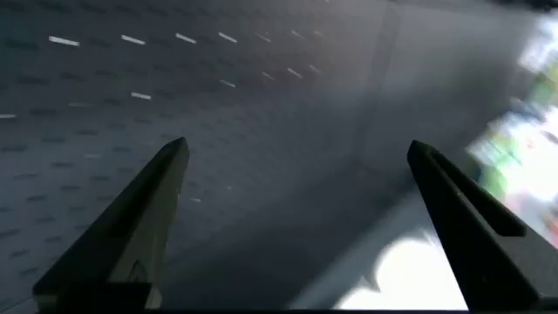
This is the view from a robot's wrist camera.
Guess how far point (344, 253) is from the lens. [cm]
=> 42.5
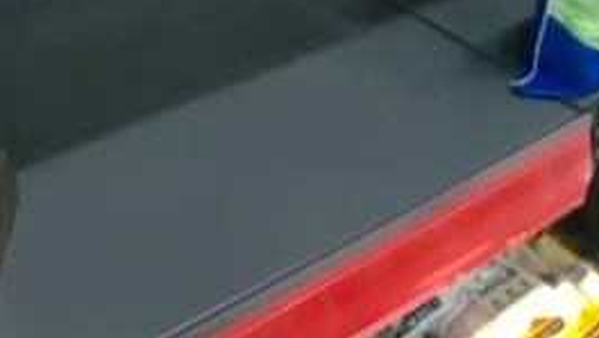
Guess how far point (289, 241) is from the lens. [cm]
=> 34.1
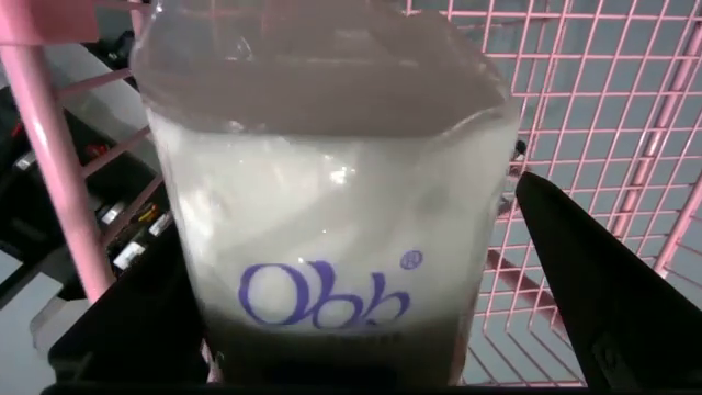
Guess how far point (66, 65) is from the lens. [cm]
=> 51.5
